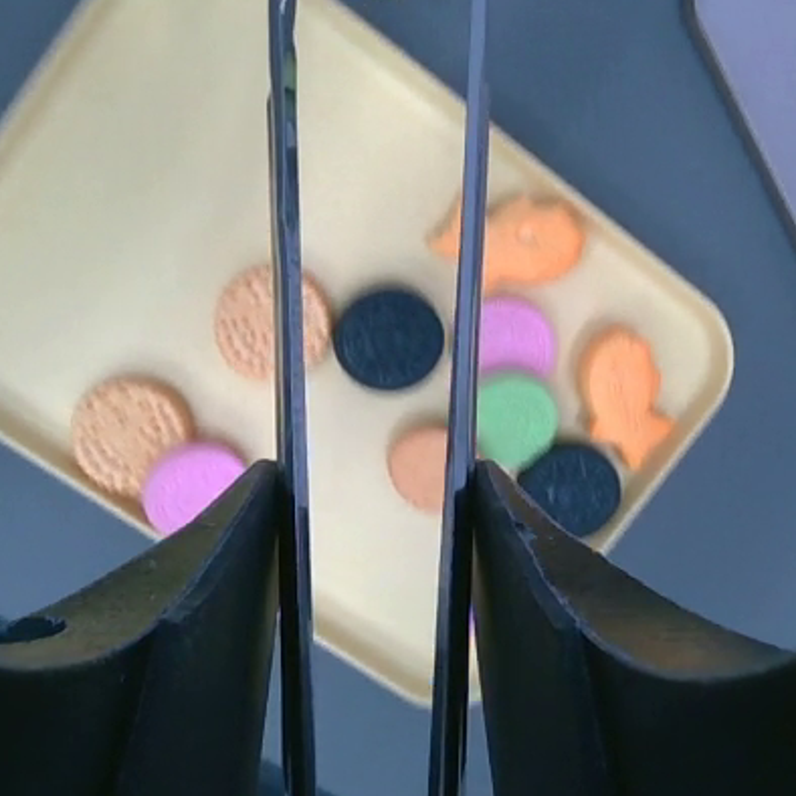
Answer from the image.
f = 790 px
1. If the round orange cookie near (128, 421) were slid sideways to the farther side edge of the photo, which edge would it reach, right or left?
right
2. In photo terms, if a rope tied to the tray near (75, 261) is pulled leftwards, does the tray near (75, 261) move toward the centre or away from the centre?
away from the centre
